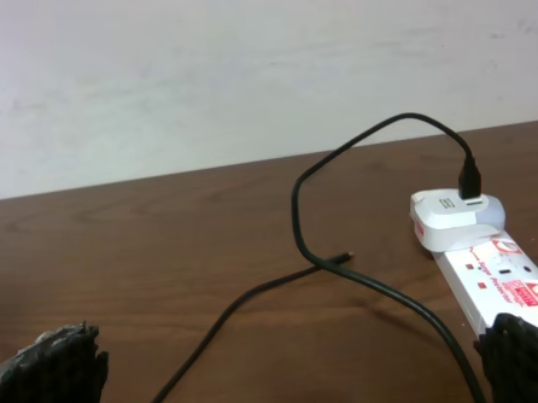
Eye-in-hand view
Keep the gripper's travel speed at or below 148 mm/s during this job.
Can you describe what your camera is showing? My camera shows a brown wood-grain surface with black cables on it, a white adapter on a white and red power strip, and the dark tips of my gripper at the lower edges.
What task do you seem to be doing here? I seem to be handling a black cable that is plugged into a white adapter.
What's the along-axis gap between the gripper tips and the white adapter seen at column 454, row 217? around 0.217 metres
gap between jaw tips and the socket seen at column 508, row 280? around 0.255 metres
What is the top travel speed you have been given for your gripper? My gripper's top travel speed is 148 mm/s.
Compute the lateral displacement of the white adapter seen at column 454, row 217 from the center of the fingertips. 0.139 metres right
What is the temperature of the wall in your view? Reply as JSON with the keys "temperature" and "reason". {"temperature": null, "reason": "I can't tell the wall's temperature from a photo."}
